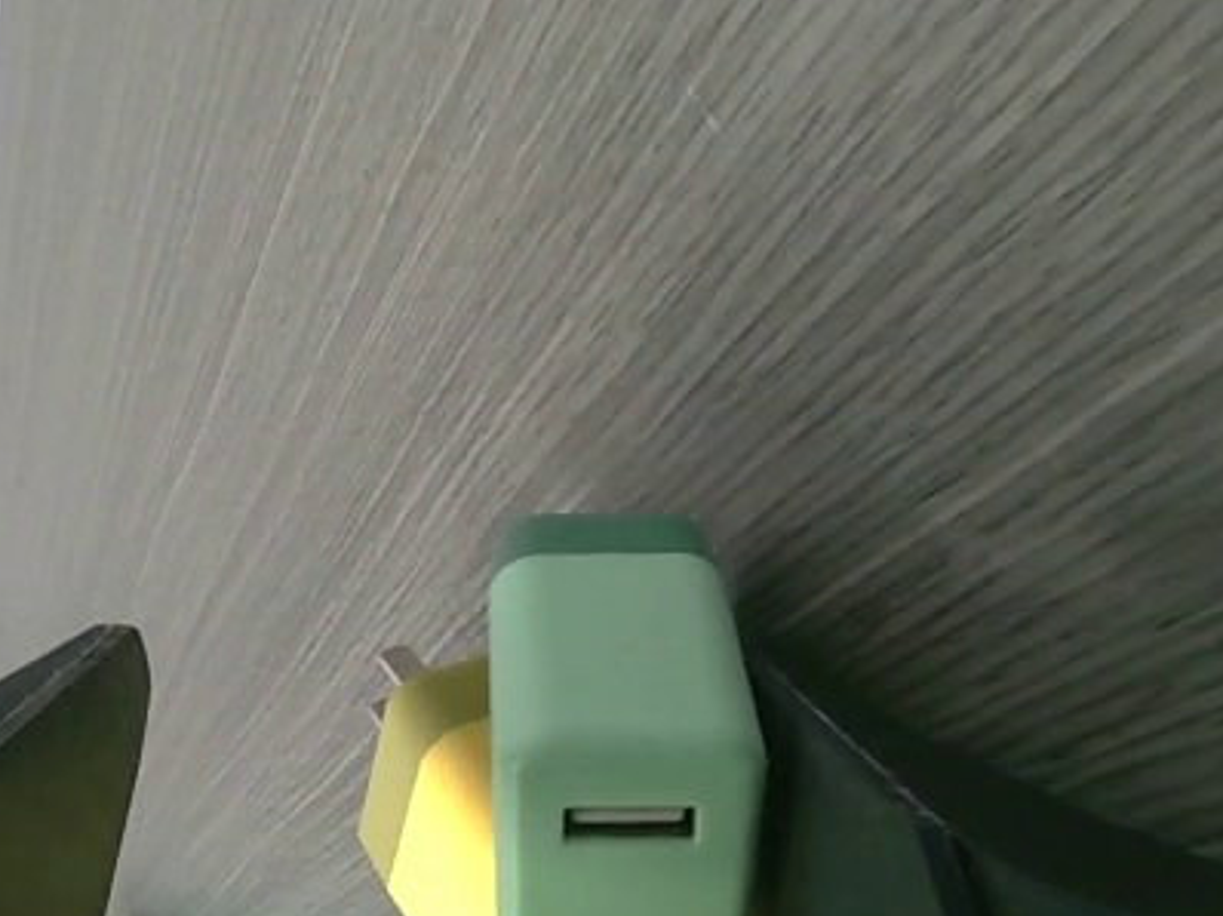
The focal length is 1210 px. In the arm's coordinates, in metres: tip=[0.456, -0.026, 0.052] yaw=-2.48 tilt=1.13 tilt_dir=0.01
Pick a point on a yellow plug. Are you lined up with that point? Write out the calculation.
Yellow plug: at (425, 813)
Where the gripper would land, going straight down: (638, 608)
Offset right in the image ≈ -0.013 m
Offset up in the image ≈ -0.032 m
Image right, in the arm's axes = (cos(yaw), sin(yaw)) = (cos(-2.48), sin(-2.48)) = (-0.789, -0.614)
Image up, in the arm's axes = (-sin(yaw), cos(yaw)) = (0.614, -0.789)
Move = offset right × image right + offset up × image up = -0.013 × (-0.789, -0.614) + (-0.032) × (0.614, -0.789) = (-0.009, 0.033) m
Goal = tip + move = (0.456, -0.026) + (-0.009, 0.033) = (0.447, 0.007) m
Length of the move = √((-0.009)² + 0.033²) = 0.034 m
Lined up (within 0.02 m)? 0.034 ≥ 0.02, so no
